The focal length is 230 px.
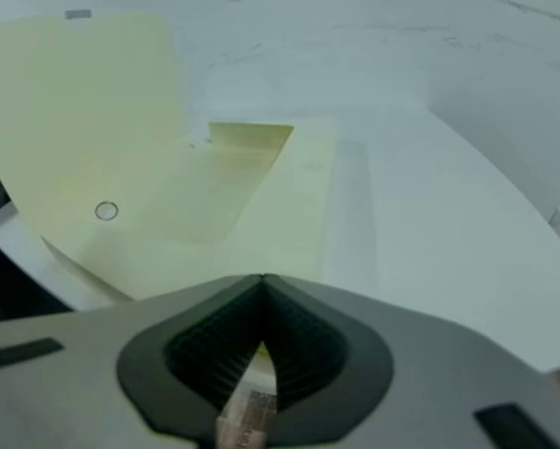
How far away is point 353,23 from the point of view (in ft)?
1.29

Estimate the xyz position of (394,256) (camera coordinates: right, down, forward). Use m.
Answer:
(0.104, 0.032, 0.203)

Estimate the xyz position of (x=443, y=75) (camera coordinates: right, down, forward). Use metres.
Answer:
(0.434, -0.355, 0.432)

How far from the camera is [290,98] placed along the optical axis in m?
0.55

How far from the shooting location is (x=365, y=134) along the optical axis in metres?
0.40

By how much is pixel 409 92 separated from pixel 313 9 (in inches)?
12.87

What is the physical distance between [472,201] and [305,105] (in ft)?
1.56

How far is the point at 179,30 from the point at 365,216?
0.69 metres

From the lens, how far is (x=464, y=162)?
0.985ft

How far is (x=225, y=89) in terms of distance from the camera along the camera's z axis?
561 mm

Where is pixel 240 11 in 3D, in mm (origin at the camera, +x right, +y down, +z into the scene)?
(-96, -530, 406)

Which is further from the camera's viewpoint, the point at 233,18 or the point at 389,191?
the point at 233,18

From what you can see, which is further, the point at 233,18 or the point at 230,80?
the point at 230,80

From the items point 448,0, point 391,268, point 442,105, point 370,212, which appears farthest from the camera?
point 442,105

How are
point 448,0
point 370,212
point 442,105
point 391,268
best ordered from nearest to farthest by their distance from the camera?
point 391,268, point 370,212, point 448,0, point 442,105

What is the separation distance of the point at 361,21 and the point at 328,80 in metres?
0.17

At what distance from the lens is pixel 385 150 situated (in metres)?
0.35

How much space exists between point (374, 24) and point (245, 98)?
398mm

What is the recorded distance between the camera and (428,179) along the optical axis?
28.1cm

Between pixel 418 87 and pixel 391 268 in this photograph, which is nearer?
pixel 391 268

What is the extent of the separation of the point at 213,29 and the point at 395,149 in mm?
551

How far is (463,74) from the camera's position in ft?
1.37

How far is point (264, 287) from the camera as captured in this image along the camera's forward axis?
0.367ft
